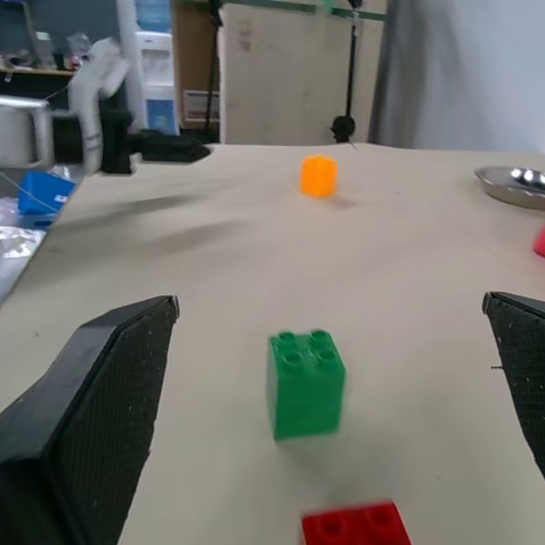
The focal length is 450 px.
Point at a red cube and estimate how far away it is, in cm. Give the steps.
Pixel: (357, 529)
Endpoints: (301, 523), (404, 523)
Span in pixels = 404 - 301 = 103 px
True span ≈ 3.3 cm
Depth = focal length · true span / span in pixels = 450 · 3.3 / 103 = 14.4 cm
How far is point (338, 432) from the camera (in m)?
0.220
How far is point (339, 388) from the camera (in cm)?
20.9
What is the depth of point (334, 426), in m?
0.219
